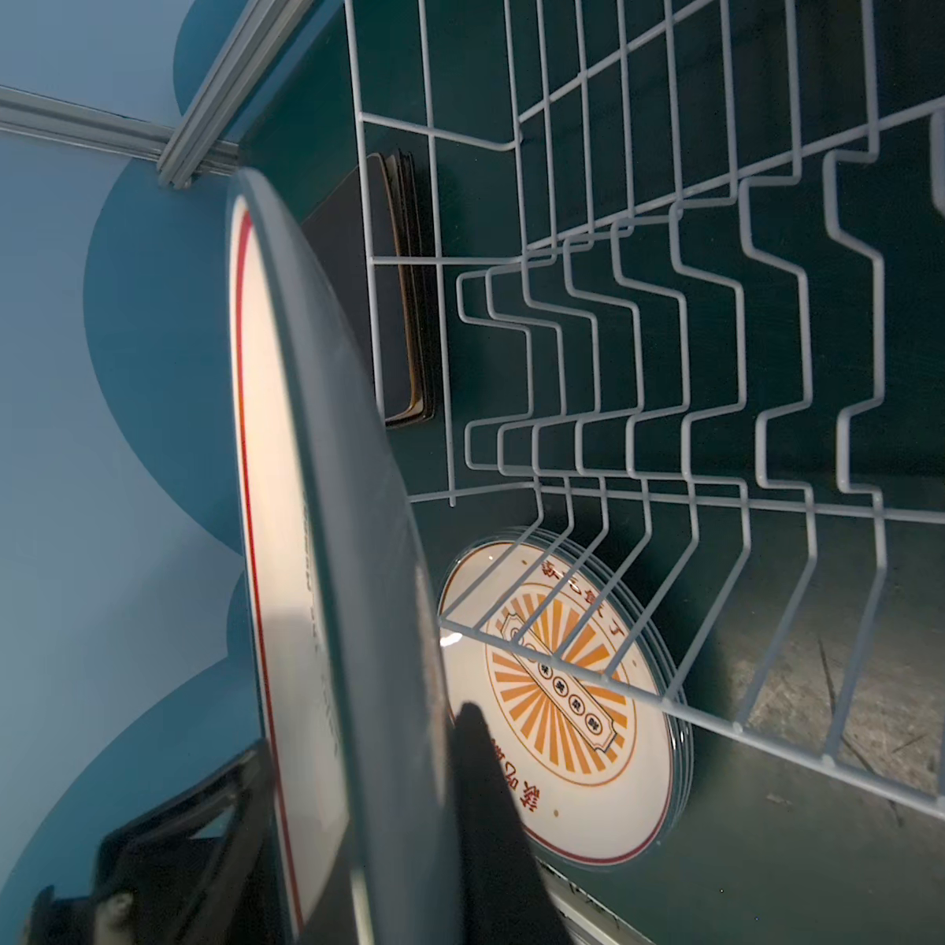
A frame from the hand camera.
Input: Find the distance between the sunburst plates near (x=567, y=695) and the camera.
Output: 36.7 centimetres
Input: From where the fingers are now, what move reaches the character plate near (x=339, y=491)? Give all three directions.
Output: left: 1.0 centimetres, up: 4.7 centimetres, forward: 0.2 centimetres
Input: What lateral offset separates the sunburst plates near (x=567, y=695) from the gripper's fingertips?
Output: right: 10.6 centimetres
